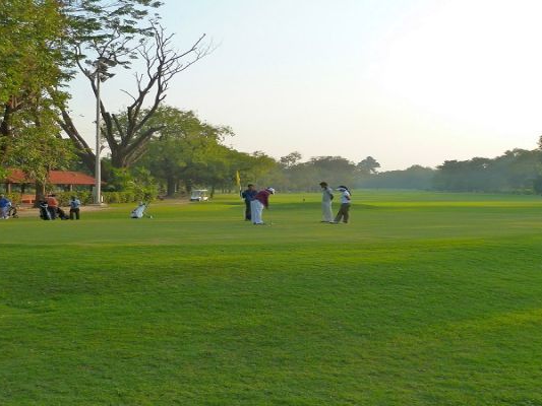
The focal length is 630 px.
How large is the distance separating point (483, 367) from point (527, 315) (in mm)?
2710

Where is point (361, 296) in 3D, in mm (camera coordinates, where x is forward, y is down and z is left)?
(10391, 1562, -1504)

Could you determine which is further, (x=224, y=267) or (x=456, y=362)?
(x=224, y=267)

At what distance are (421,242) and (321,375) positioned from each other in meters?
9.10

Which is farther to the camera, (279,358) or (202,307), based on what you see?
(202,307)

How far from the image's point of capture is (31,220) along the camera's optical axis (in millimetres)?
29738

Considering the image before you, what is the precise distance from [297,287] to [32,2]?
36.4 m

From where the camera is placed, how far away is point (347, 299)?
10.2 m

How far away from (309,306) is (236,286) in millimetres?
1577

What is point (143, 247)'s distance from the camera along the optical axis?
14.5 metres

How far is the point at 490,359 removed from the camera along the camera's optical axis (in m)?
7.57

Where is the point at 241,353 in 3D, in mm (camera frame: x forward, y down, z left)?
(7865, 1888, 367)

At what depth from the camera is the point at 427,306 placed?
9.99 m

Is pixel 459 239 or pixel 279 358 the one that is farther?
pixel 459 239

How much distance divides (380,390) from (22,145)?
40.4 metres

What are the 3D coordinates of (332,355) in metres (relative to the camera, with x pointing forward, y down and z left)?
(7.79, 1.90, -0.76)

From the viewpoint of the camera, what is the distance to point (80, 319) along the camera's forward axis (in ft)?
30.9

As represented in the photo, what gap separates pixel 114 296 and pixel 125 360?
298 cm

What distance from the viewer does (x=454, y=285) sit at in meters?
11.2

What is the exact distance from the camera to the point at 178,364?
7.46m

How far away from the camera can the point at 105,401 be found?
6.37m

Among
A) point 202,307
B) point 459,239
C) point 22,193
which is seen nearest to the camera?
point 202,307

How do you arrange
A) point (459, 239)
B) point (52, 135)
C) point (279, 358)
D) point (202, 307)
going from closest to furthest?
point (279, 358), point (202, 307), point (459, 239), point (52, 135)
